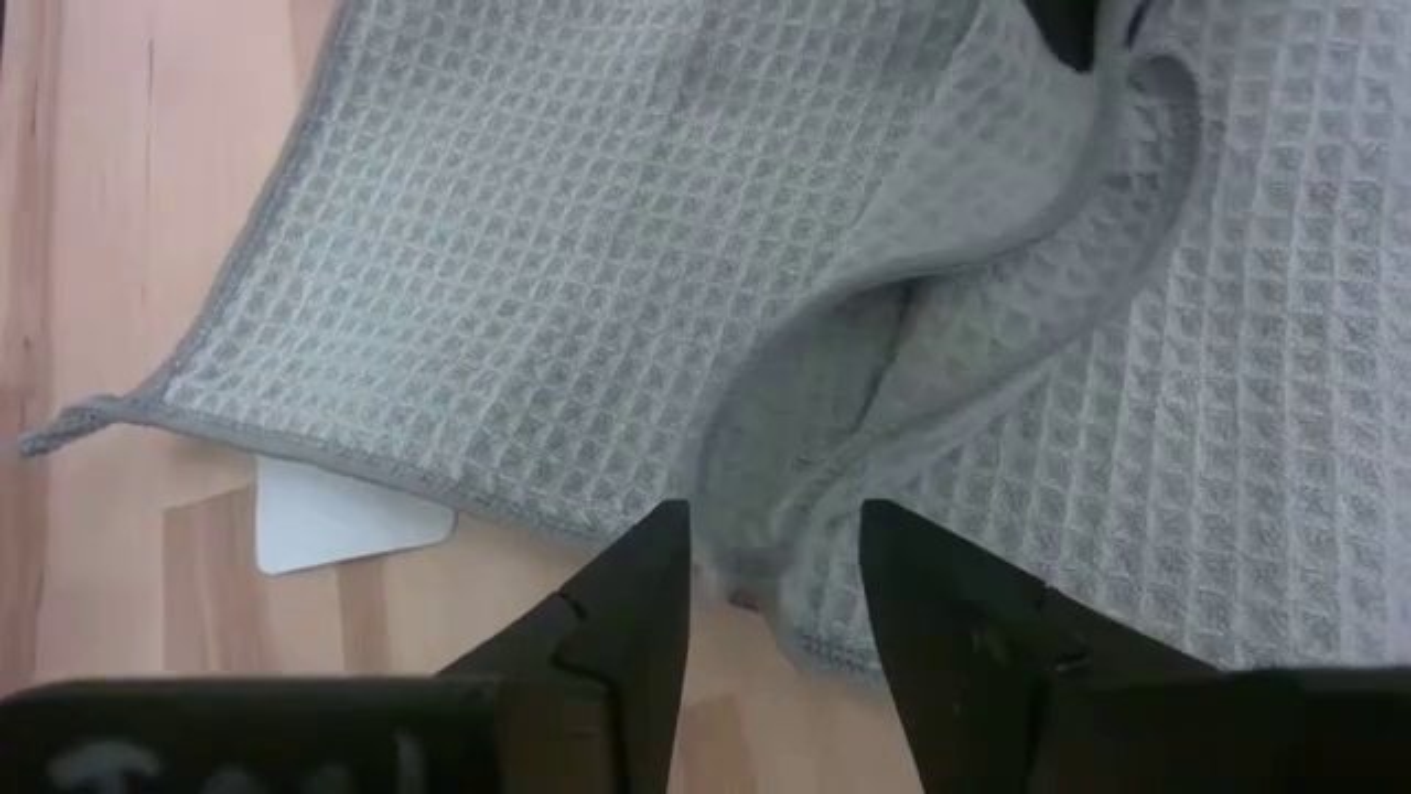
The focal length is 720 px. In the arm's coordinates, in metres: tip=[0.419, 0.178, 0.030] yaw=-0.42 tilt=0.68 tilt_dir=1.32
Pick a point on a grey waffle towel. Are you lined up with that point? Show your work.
Grey waffle towel: pixel (702, 250)
Spot straight below the gripper: (785, 546)
Offset right in the picture ~ -0.018 m
Offset up in the picture ~ 0.072 m
Picture right, in the arm's axes = (cos(yaw), sin(yaw)) = (cos(-0.42), sin(-0.42)) = (0.913, -0.408)
Picture up, in the arm's axes = (-sin(yaw), cos(yaw)) = (0.408, 0.913)
Move = offset right * picture right + offset up * picture up = -0.018 * (0.913, -0.408) + 0.072 * (0.408, 0.913) = (0.013, 0.073) m
Goal = tip + move = (0.419, 0.178) + (0.013, 0.073) = (0.432, 0.251) m
Distance to move = sqrt(0.013**2 + 0.073**2) = 0.074 m
Lined up (within 0.02 m)? 0.074 >= 0.02, so no
